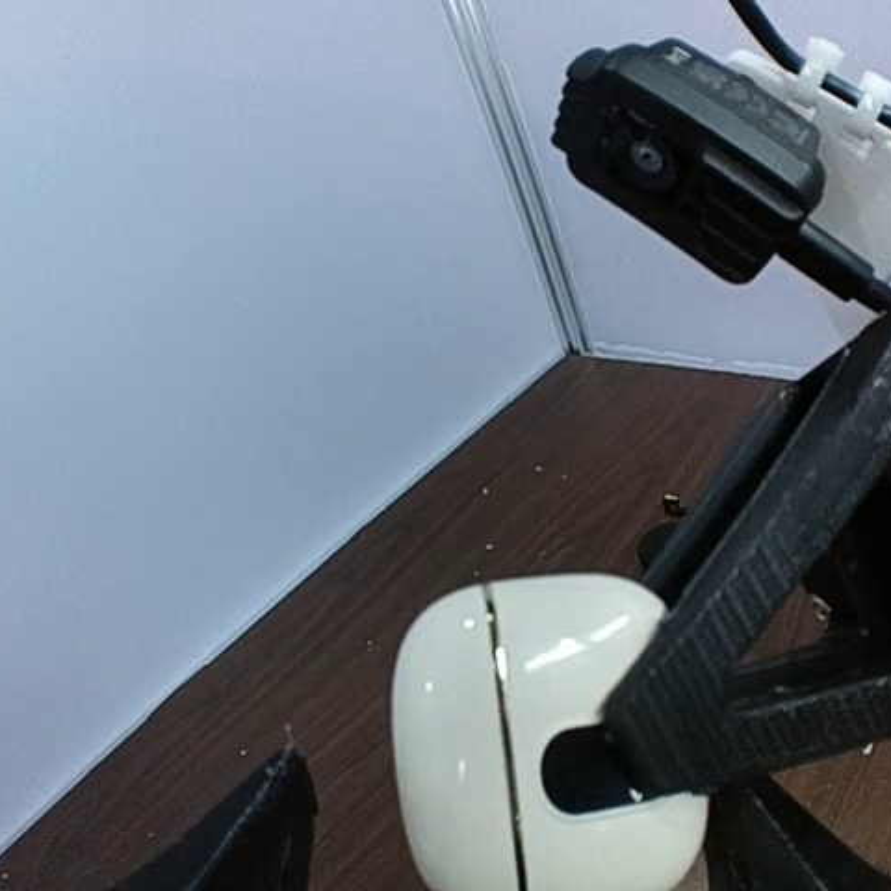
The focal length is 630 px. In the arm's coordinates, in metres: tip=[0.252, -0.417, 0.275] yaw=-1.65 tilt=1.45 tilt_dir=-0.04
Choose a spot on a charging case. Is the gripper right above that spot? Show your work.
Charging case: pixel (505, 724)
Going straight down, the gripper lands at: (508, 788)
Offset right in the image ≈ 0.007 m
Offset up in the image ≈ -0.004 m
Image right, in the arm's axes = (cos(yaw), sin(yaw)) = (cos(-1.65), sin(-1.65)) = (-0.079, -0.997)
Image up, in the arm's axes = (-sin(yaw), cos(yaw)) = (0.997, -0.079)
Move = offset right * image right + offset up * image up = 0.007 * (-0.079, -0.997) + (-0.004) * (0.997, -0.079) = (-0.005, -0.007) m
Goal = tip + move = (0.252, -0.417) + (-0.005, -0.007) = (0.247, -0.424) m
Distance to move = sqrt((-0.005)^2 + (-0.007)^2) = 0.009 m
Lined up (within 0.02 m)? 0.009 < 0.02, so yes
